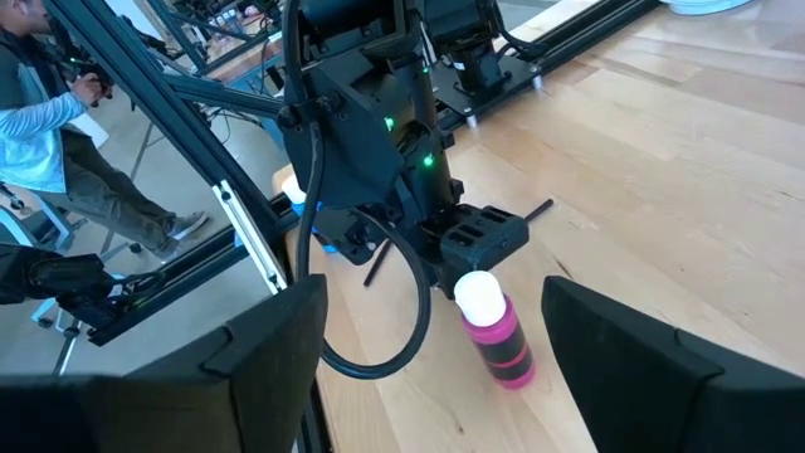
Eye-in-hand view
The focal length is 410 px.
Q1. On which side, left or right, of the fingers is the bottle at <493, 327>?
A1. Right.

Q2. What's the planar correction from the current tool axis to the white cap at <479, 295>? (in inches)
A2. Right by 1.4in, down by 2.6in.

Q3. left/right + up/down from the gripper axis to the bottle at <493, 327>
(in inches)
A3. Right by 1.8in, down by 3.5in.

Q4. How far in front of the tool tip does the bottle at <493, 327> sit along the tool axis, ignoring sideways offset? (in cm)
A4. 11.3cm.

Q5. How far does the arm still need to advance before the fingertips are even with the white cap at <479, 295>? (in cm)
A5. 11.2cm.

